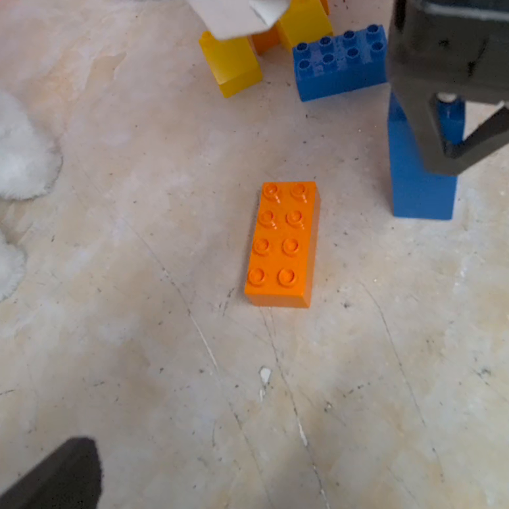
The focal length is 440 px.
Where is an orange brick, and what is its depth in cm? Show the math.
Position in the image: (283, 244)
Edges: (276, 306), (288, 183)
Apparent size = √((288 - 276)² + (306 - 183)²) = 124 px
Real size ≈ 6.5 cm
Distance = focal length · real size / apparent size = 440 · 6.5 / 124 = 23.1 cm
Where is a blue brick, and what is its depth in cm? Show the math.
Position in the image: (336, 64)
Edges: (335, 37), (348, 91)
Apparent size = √((348 - 335)² + (91 - 37)²) = 56 px
Real size ≈ 3.6 cm
Distance = focal length · real size / apparent size = 440 · 3.6 / 56 = 28.3 cm
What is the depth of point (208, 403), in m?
0.224
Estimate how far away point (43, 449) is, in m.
0.230
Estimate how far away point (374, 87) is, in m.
0.299
